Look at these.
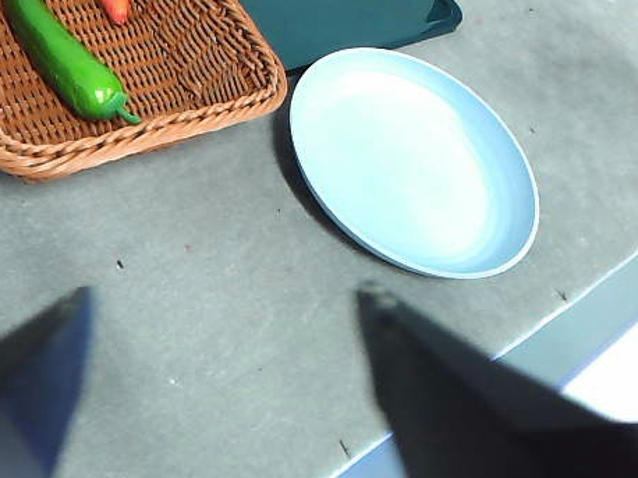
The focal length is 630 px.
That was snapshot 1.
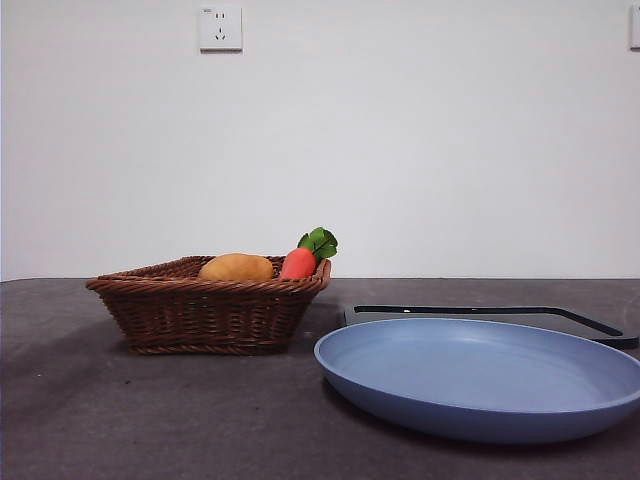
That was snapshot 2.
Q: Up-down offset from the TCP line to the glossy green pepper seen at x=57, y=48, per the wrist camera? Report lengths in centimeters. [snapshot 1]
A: up 1.1 cm
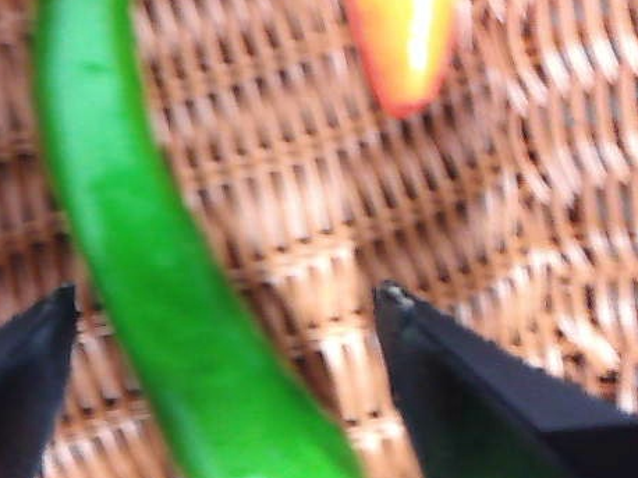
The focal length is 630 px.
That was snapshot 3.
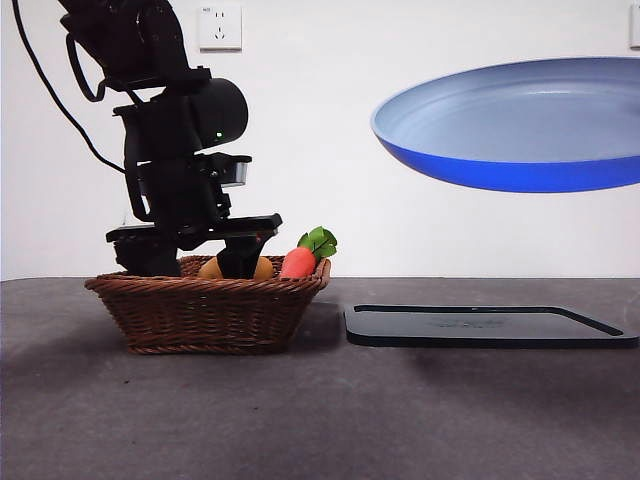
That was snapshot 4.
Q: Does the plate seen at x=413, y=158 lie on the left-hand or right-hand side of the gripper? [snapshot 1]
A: right
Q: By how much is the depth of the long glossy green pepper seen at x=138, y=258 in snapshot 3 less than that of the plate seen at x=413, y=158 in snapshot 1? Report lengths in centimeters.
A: 37.2 cm
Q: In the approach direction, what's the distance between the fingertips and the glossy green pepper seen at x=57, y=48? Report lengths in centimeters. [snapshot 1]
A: 26.6 cm
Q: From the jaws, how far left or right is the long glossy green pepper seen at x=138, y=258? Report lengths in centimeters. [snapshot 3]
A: left 1.6 cm
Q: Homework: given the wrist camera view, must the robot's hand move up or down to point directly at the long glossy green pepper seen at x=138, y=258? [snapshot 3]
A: up
